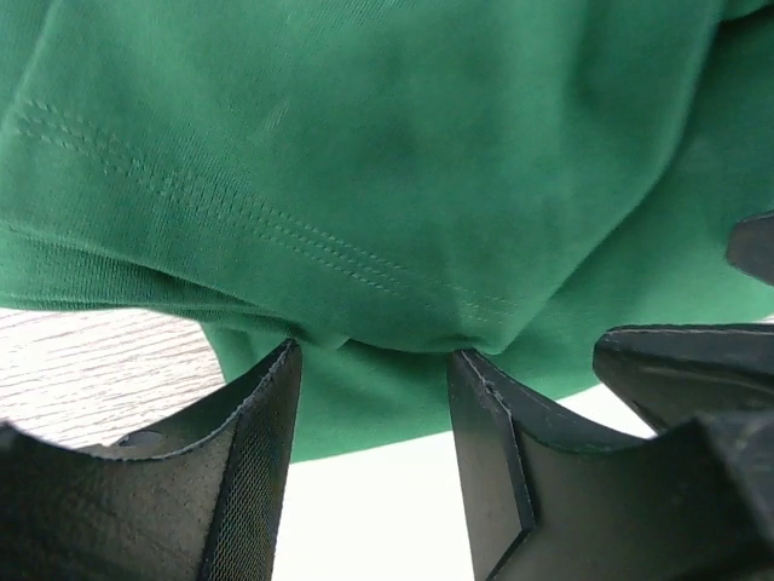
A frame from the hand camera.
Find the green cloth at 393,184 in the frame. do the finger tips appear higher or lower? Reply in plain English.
The finger tips are lower in the frame.
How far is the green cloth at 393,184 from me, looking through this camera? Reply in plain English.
Looks like 4.4 inches.
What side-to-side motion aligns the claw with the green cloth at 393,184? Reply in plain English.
0.2 inches right, approximately.
